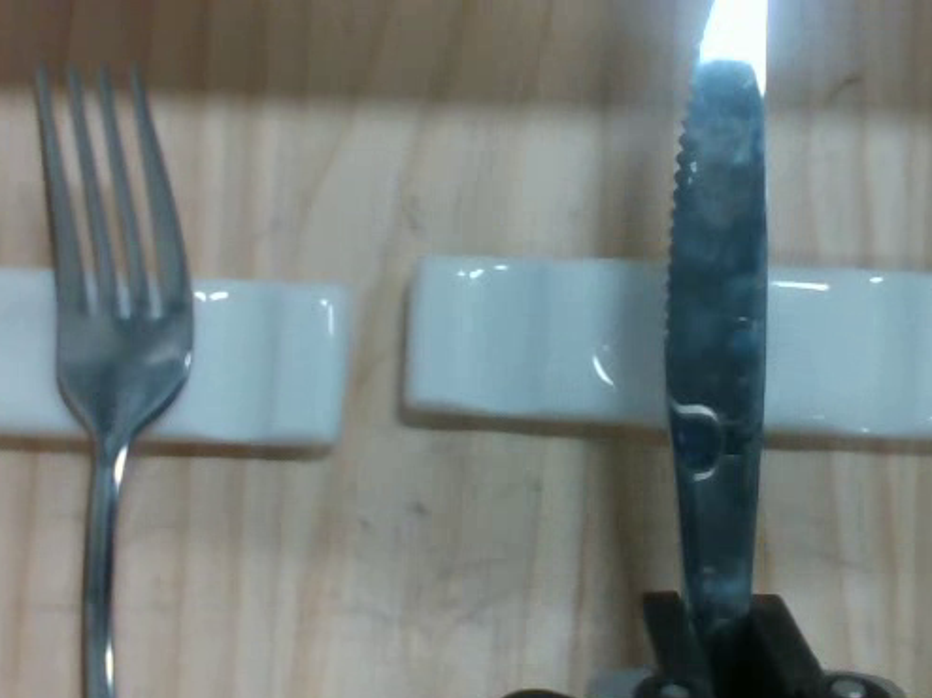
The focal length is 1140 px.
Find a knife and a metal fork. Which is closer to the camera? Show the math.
Knife: pixel (717, 357), depth ≈ 17.8 cm
Metal fork: pixel (106, 376), depth ≈ 23.0 cm
Depths: 17.8 < 23.0
Closer to the camera: knife
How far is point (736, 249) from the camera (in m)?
0.179
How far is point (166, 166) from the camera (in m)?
0.243
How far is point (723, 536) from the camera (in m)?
0.175
